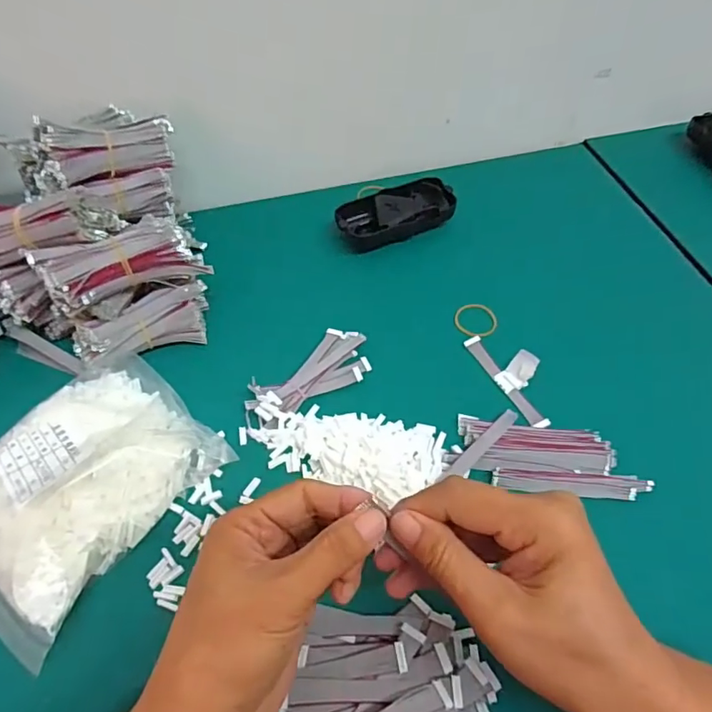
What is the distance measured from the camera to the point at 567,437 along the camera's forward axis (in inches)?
13.87

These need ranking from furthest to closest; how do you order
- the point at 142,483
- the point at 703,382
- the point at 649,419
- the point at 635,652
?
the point at 649,419 → the point at 703,382 → the point at 142,483 → the point at 635,652

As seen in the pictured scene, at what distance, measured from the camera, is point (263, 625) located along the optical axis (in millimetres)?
204

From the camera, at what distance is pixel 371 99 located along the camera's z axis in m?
0.504

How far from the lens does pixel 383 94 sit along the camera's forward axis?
1.652 ft

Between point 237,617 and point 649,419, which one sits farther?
point 649,419

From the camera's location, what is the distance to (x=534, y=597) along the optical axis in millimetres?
201

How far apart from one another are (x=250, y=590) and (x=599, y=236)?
51.1 centimetres

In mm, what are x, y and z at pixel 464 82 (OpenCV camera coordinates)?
(107, -270, 514)

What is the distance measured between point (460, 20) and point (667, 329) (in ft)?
1.142

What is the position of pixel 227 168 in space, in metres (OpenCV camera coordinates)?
(-0.122, -0.178, 0.493)

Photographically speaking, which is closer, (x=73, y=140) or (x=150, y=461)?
(x=150, y=461)

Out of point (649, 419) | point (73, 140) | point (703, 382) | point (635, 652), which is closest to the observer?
point (635, 652)

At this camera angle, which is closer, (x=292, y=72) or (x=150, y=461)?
(x=150, y=461)

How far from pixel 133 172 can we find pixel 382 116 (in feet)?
0.798

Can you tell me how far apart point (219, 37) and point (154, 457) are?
1.177 feet

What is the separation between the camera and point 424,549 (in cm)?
22.4

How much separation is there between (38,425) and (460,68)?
48.0 centimetres

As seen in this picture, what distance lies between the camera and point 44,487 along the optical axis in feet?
0.965

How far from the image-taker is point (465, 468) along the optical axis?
34.1 cm

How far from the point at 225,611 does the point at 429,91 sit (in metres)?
0.486

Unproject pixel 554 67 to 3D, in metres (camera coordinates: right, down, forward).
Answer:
(0.205, -0.298, 0.536)

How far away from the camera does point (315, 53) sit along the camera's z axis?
0.482 meters
